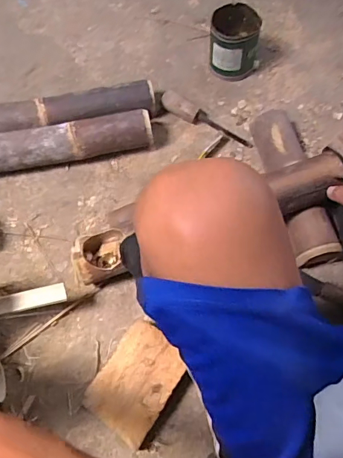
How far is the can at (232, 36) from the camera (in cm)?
92.8
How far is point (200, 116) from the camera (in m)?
0.892
